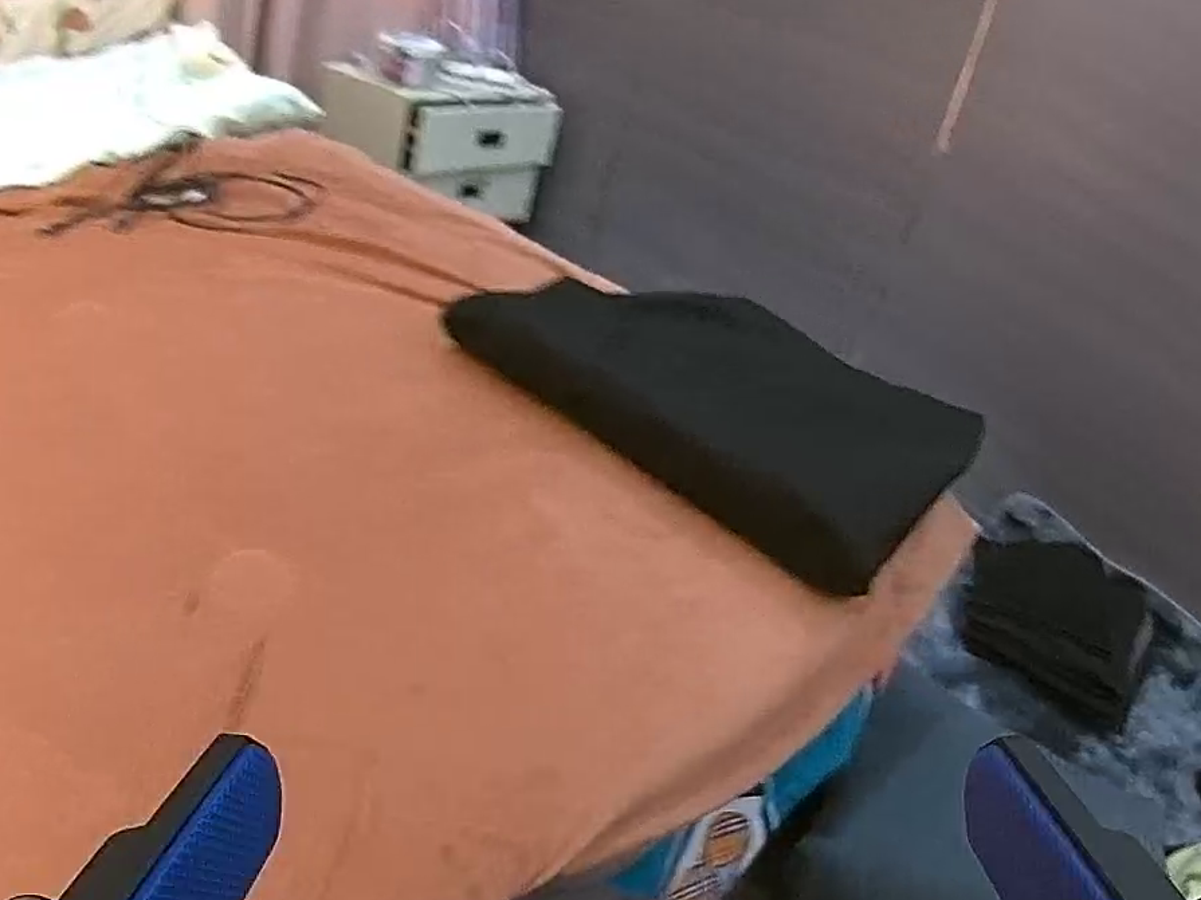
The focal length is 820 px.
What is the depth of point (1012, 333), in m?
1.307
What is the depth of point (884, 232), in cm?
139.8
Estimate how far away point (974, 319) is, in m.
1.345
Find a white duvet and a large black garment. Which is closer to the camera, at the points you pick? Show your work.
White duvet: at (31, 122), depth ≈ 85.6 cm
Large black garment: at (821, 460), depth ≈ 57.7 cm
Comparison: 57.7 < 85.6
Closer: large black garment
